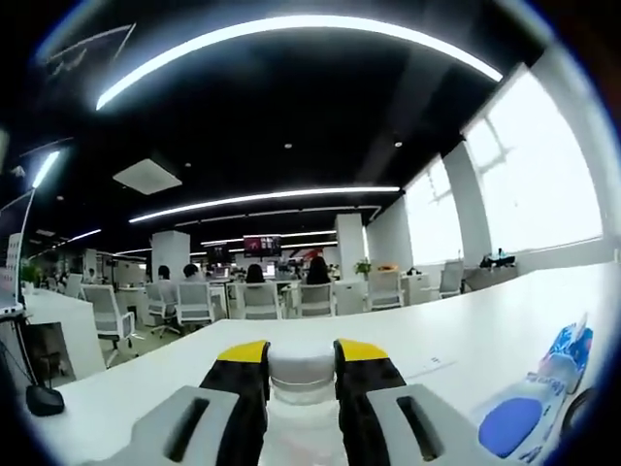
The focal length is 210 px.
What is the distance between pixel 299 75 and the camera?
5.344 ft

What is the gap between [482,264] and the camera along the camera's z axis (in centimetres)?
170.2

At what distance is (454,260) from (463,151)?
5.136 feet

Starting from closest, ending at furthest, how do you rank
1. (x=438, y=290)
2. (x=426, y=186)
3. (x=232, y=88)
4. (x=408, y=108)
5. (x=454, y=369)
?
(x=454, y=369)
(x=232, y=88)
(x=408, y=108)
(x=438, y=290)
(x=426, y=186)

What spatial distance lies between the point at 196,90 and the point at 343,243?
4.08 metres

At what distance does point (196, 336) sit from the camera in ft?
2.02

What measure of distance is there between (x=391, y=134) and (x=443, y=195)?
1.35m

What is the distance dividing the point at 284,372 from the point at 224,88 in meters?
2.55

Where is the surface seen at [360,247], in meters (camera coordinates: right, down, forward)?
(1.246, 0.034, 4.662)

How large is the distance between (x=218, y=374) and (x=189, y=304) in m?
2.97

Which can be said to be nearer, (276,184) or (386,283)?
(386,283)

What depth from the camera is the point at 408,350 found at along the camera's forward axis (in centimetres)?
40.0

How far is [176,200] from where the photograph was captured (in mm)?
3822

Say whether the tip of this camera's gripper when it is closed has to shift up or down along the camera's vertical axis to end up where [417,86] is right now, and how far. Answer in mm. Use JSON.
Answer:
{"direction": "up", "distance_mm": 1924}

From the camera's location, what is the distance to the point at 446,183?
2.69 m

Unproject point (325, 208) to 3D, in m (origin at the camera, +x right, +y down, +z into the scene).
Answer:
(0.441, -0.868, 4.732)

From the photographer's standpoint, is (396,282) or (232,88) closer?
(232,88)

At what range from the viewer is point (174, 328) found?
2811mm

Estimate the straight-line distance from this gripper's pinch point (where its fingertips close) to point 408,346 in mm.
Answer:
446

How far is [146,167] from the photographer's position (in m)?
2.35

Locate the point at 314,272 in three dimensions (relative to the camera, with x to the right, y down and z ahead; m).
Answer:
(0.114, 0.367, 2.820)

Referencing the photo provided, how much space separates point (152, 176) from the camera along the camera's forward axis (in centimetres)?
261.0

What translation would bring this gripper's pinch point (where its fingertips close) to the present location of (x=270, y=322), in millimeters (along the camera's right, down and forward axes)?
(-155, 284, 718)

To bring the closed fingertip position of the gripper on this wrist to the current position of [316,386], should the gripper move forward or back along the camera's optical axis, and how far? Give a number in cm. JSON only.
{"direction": "back", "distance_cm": 3.0}

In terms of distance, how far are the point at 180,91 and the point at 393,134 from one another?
294.7cm

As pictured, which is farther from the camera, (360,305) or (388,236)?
(388,236)

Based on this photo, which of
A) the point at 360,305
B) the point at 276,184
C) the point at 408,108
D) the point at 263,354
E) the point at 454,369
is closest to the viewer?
the point at 263,354
